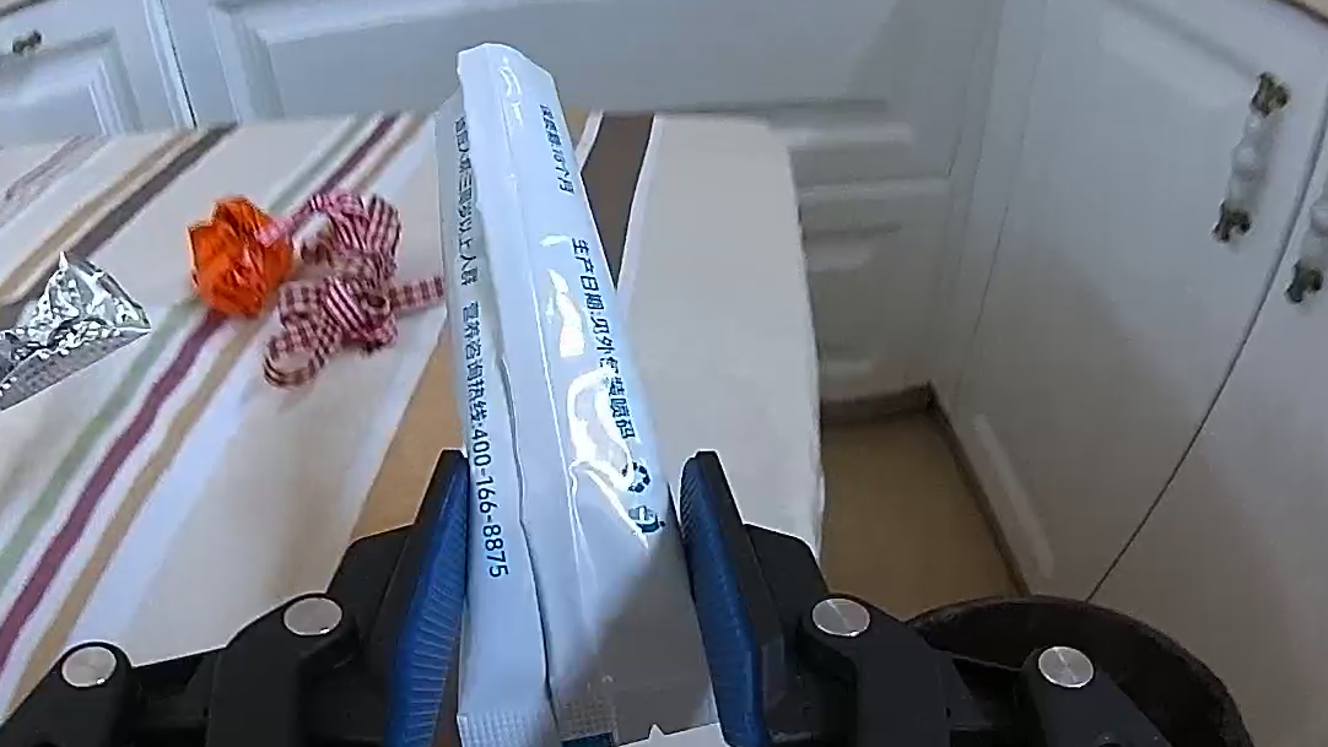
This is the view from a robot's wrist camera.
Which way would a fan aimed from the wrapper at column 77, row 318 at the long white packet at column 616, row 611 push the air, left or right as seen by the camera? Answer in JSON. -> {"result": "right"}
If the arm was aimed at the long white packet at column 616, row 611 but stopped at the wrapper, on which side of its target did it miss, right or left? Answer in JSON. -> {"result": "left"}
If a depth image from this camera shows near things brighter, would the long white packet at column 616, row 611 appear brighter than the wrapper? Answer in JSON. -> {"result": "yes"}
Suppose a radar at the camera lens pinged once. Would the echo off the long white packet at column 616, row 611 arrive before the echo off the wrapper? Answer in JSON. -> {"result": "yes"}
